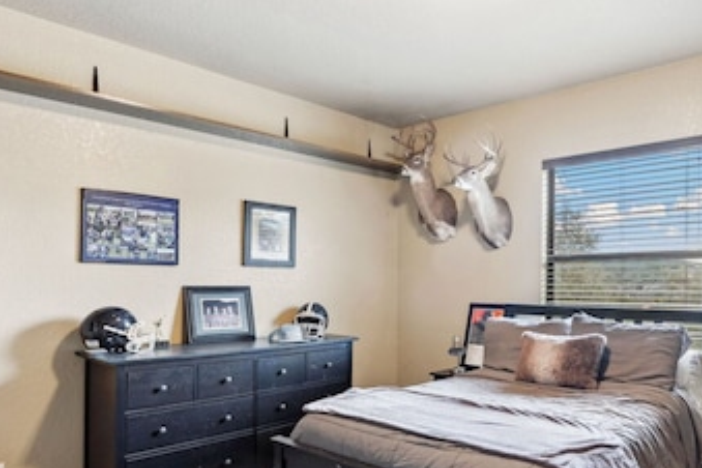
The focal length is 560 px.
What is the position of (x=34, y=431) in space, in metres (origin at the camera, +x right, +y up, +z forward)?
(-1.59, -1.05, 3.31)

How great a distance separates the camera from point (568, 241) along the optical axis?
380 cm

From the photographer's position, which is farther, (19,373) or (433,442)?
(19,373)

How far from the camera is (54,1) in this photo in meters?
3.27

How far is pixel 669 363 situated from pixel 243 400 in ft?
8.00

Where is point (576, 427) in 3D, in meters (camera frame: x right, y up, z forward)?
(0.90, -0.77, 2.06)

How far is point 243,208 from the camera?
4.14 metres

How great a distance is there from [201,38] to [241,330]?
181 cm

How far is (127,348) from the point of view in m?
3.38

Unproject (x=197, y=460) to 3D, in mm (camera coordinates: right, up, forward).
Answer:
(-804, -1262, 3281)

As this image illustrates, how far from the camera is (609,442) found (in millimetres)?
1875

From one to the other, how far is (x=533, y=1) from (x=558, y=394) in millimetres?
1967

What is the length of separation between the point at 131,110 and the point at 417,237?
2287 mm

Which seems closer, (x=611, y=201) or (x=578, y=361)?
(x=578, y=361)

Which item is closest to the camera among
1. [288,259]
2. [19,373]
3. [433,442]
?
[433,442]

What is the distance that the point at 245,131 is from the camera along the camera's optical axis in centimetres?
396

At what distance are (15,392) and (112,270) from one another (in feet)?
2.53

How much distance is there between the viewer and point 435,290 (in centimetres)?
465

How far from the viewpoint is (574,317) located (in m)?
3.24

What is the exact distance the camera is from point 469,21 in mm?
3019

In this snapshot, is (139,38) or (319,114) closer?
(139,38)

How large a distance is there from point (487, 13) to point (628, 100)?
127cm

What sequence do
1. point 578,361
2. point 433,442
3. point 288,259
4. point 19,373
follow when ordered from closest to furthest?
1. point 433,442
2. point 578,361
3. point 19,373
4. point 288,259
